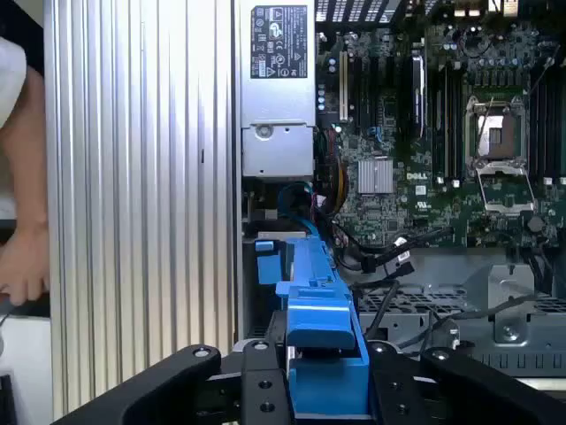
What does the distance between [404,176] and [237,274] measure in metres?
0.260

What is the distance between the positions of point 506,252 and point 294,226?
297 millimetres

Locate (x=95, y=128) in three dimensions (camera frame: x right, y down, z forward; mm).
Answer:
(-260, -120, 477)

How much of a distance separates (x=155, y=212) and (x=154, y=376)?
0.414 m

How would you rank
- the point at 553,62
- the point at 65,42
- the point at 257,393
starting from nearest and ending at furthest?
the point at 257,393, the point at 553,62, the point at 65,42

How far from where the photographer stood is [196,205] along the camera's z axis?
1.570ft

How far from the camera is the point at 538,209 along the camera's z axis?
44.2 cm

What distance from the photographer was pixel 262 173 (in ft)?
1.013

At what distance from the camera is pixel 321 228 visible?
38.5 cm

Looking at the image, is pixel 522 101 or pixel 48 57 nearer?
pixel 522 101

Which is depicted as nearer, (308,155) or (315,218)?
(308,155)

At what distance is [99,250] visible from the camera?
483mm

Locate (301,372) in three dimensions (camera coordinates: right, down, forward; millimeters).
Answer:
(5, 45, 101)

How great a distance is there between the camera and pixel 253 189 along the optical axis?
343 mm

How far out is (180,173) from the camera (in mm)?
478

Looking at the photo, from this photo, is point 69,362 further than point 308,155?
Yes

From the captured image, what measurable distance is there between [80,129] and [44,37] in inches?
5.25

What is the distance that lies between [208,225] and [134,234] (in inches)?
4.06

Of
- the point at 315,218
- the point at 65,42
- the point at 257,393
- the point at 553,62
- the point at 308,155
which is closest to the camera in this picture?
the point at 257,393

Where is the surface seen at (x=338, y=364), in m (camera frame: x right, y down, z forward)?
(0.016, 0.043, 0.101)

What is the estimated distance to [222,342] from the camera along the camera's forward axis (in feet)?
1.585

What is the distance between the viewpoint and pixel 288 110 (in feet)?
1.002

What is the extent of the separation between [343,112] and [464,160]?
0.167 m
